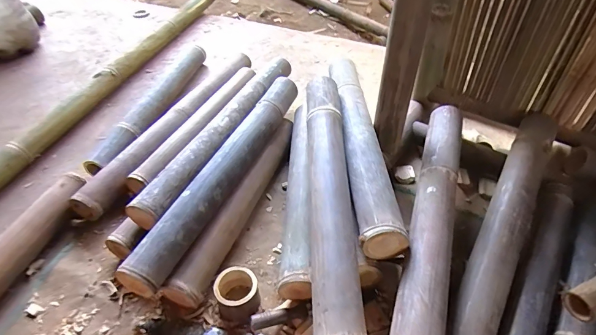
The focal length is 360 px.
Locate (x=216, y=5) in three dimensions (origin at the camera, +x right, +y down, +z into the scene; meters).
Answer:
(-0.485, -0.957, 2.130)

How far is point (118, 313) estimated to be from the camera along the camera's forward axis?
65.8 cm

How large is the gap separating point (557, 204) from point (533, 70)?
296 millimetres

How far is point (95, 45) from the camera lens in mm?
1429

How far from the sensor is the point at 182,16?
58.56 inches

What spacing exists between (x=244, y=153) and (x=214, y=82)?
404mm

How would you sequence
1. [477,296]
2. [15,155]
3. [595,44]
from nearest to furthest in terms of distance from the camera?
[477,296] < [595,44] < [15,155]

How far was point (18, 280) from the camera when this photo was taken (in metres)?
0.707

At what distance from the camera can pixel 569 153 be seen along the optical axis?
0.824 m

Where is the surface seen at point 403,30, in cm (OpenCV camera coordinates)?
(19.2, -24.9, 65.6)

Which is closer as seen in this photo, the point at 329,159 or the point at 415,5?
the point at 415,5

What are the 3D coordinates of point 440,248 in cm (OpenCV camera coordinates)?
(23.4, 13.3, 59.1)

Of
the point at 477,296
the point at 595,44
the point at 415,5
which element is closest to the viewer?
the point at 477,296

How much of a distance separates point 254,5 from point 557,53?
1.803 m

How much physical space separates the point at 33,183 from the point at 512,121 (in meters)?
1.202

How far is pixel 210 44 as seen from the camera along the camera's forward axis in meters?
1.401

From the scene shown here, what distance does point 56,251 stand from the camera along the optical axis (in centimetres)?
76.0

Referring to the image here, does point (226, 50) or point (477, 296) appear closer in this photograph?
point (477, 296)

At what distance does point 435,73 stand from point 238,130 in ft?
1.713

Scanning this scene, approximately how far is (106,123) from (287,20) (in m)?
1.346

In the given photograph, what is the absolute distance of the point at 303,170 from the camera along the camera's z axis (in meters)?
0.767

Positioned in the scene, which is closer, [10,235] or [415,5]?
[415,5]

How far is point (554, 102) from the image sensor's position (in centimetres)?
80.1
